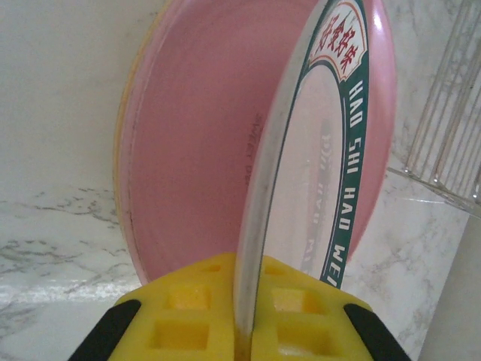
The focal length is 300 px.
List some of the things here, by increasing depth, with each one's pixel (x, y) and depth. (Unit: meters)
pink plate: [200, 92]; 0.136 m
metal wire rack: [444, 156]; 0.391 m

